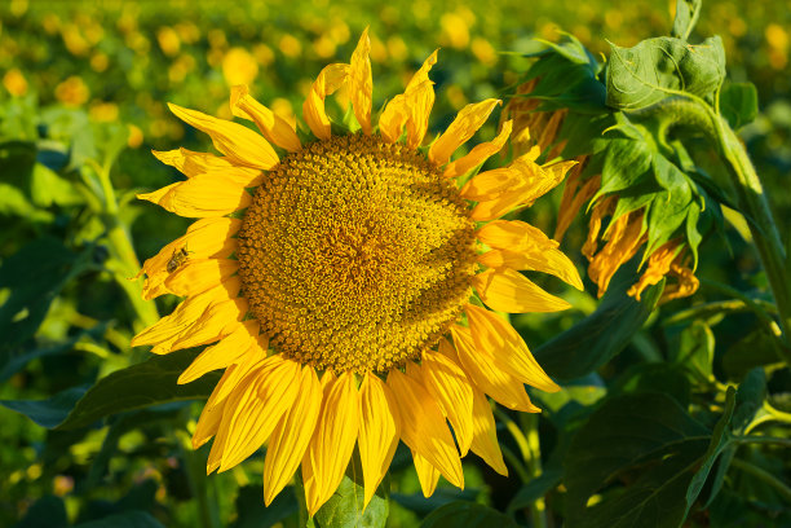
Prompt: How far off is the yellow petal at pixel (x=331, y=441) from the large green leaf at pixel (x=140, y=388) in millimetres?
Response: 125mm

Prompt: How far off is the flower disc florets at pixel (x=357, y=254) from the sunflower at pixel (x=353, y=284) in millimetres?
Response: 17mm

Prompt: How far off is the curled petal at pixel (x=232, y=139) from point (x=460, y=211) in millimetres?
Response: 133mm

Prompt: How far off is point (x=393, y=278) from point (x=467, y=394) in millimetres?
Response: 75mm

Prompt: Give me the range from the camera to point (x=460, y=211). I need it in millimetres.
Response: 685mm

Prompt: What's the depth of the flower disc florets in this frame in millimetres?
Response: 673mm

